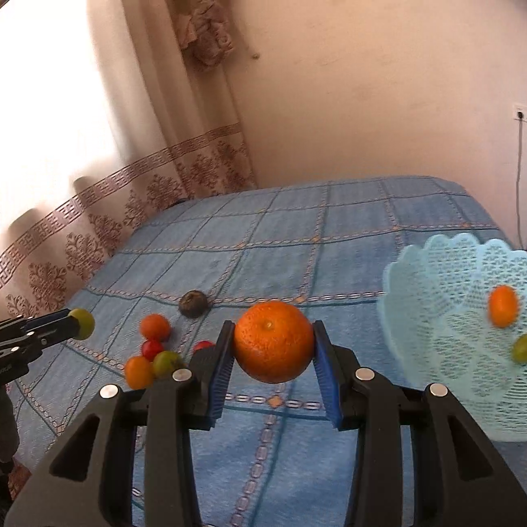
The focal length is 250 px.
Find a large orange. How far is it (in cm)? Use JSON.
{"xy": [273, 341], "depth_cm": 10.5}
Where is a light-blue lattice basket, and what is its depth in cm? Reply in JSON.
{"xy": [456, 259], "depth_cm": 21.0}
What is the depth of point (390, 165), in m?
1.041
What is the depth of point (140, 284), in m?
0.395
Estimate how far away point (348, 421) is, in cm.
6.3
